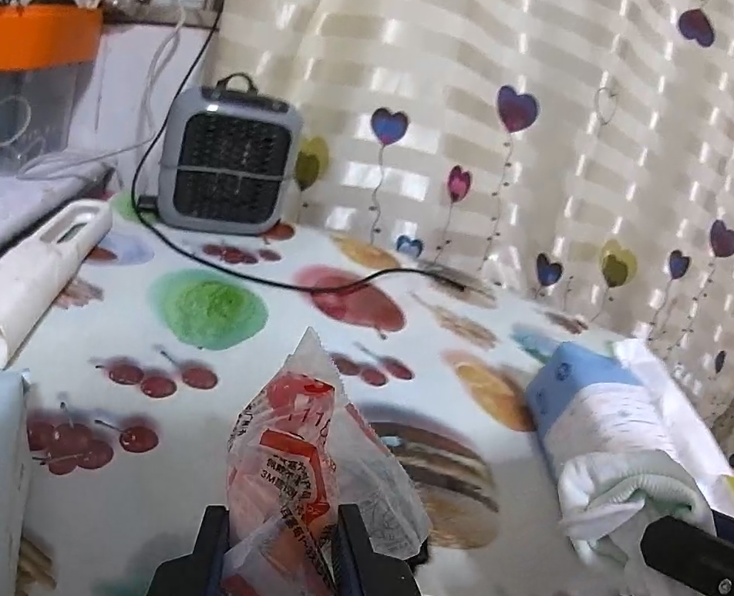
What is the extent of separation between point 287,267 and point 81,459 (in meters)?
0.260

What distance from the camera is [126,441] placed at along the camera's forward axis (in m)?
0.198

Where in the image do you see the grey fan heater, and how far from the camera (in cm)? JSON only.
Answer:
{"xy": [230, 162], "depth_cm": 39.5}

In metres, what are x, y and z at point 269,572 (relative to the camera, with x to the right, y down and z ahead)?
(-0.019, 0.057, 0.086)

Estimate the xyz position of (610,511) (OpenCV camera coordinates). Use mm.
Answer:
(88, 67, 138)

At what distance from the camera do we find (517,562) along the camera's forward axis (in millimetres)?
216

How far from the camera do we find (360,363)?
321 millimetres

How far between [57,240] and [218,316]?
13.3 centimetres

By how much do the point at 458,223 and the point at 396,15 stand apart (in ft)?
0.937

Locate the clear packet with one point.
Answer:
(318,466)

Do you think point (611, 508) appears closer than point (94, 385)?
Yes

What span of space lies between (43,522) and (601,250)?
769 mm

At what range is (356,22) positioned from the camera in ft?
1.637

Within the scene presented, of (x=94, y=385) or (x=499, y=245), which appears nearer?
(x=94, y=385)

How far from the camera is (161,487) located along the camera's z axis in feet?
0.601

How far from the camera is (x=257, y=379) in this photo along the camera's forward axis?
270mm

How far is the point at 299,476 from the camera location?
0.097 metres

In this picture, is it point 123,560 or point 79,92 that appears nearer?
point 123,560

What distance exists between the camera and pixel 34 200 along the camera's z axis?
1.331 feet
